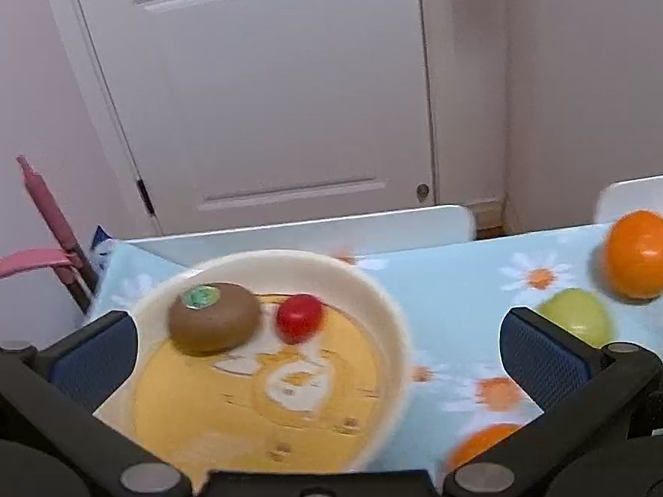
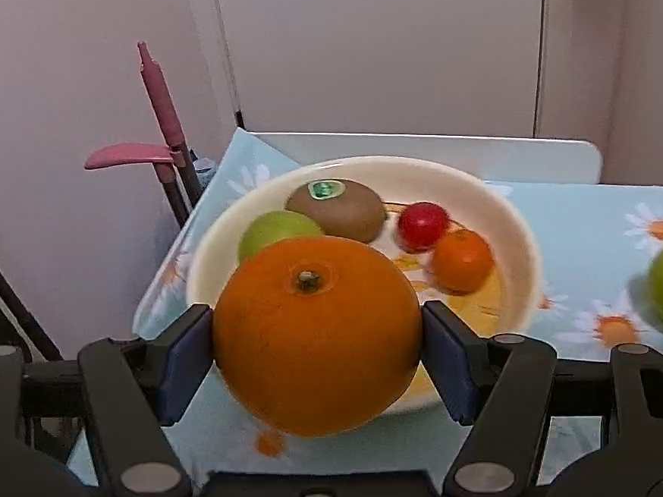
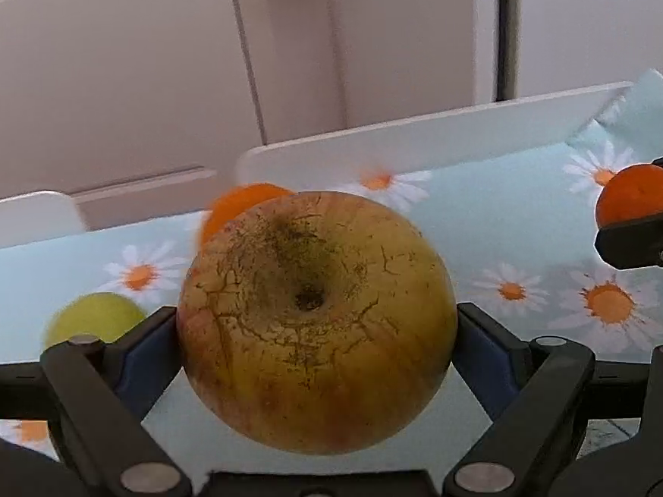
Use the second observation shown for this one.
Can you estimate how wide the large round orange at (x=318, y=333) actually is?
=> Something like 5.1 centimeters.
